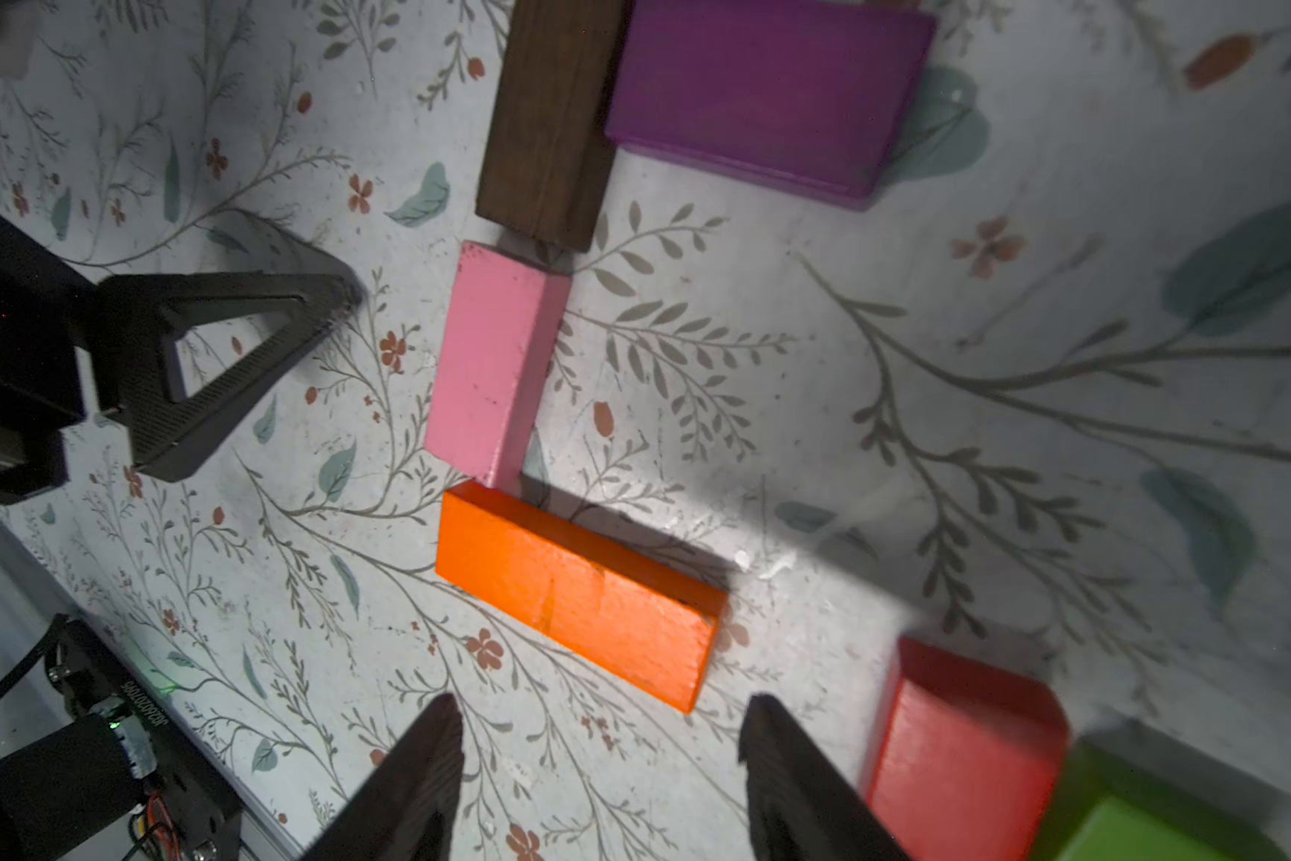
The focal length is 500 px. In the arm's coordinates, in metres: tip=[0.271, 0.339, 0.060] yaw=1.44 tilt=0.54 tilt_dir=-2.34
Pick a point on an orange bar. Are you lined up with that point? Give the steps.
Orange bar: pixel (613, 605)
Going straight down, the gripper lands at: (674, 630)
Gap right in the image ≈ -0.017 m
Gap up in the image ≈ 0.002 m
Image right, in the arm's axes = (cos(yaw), sin(yaw)) = (cos(1.44), sin(1.44)) = (0.130, 0.991)
Image up, in the arm's axes = (-sin(yaw), cos(yaw)) = (-0.991, 0.130)
Move = gap right × image right + gap up × image up = -0.017 × (0.130, 0.991) + 0.002 × (-0.991, 0.130) = (-0.004, -0.017) m
Goal = tip + move = (0.271, 0.339) + (-0.004, -0.017) = (0.267, 0.322) m
Length of the move = √((-0.004)² + (-0.017)²) = 0.017 m
Lined up (within 0.02 m)? 0.017 < 0.02, so yes
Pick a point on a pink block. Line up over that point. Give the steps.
Pink block: pixel (509, 299)
Going straight down, the gripper lands at: (674, 630)
Gap right in the image ≈ -0.047 m
Gap up in the image ≈ 0.078 m
Image right, in the arm's axes = (cos(yaw), sin(yaw)) = (cos(1.44), sin(1.44)) = (0.130, 0.991)
Image up, in the arm's axes = (-sin(yaw), cos(yaw)) = (-0.991, 0.130)
Move = gap right × image right + gap up × image up = -0.047 × (0.130, 0.991) + 0.078 × (-0.991, 0.130) = (-0.083, -0.036) m
Goal = tip + move = (0.271, 0.339) + (-0.083, -0.036) = (0.188, 0.303) m
Length of the move = √((-0.083)² + (-0.036)²) = 0.090 m
Already lined up (within 0.02 m)? 0.090 ≥ 0.02, so no
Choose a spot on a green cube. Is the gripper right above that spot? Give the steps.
Green cube: pixel (1128, 833)
Going straight down, the gripper lands at: (674, 630)
Gap right in the image ≈ 0.088 m
Gap up in the image ≈ -0.017 m
Image right, in the arm's axes = (cos(yaw), sin(yaw)) = (cos(1.44), sin(1.44)) = (0.130, 0.991)
Image up, in the arm's axes = (-sin(yaw), cos(yaw)) = (-0.991, 0.130)
Move = gap right × image right + gap up × image up = 0.088 × (0.130, 0.991) + (-0.017) × (-0.991, 0.130) = (0.028, 0.085) m
Goal = tip + move = (0.271, 0.339) + (0.028, 0.085) = (0.299, 0.424) m
Length of the move = √(0.028² + 0.085²) = 0.089 m
Lined up (within 0.02 m)? 0.089 ≥ 0.02, so no
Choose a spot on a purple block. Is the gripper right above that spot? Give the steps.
Purple block: pixel (762, 91)
Going straight down, the gripper lands at: (674, 630)
Gap right in the image ≈ 0.017 m
Gap up in the image ≈ 0.112 m
Image right, in the arm's axes = (cos(yaw), sin(yaw)) = (cos(1.44), sin(1.44)) = (0.130, 0.991)
Image up, in the arm's axes = (-sin(yaw), cos(yaw)) = (-0.991, 0.130)
Move = gap right × image right + gap up × image up = 0.017 × (0.130, 0.991) + 0.112 × (-0.991, 0.130) = (-0.109, 0.031) m
Goal = tip + move = (0.271, 0.339) + (-0.109, 0.031) = (0.162, 0.370) m
Length of the move = √((-0.109)² + 0.031²) = 0.113 m
Lined up (within 0.02 m)? 0.113 ≥ 0.02, so no
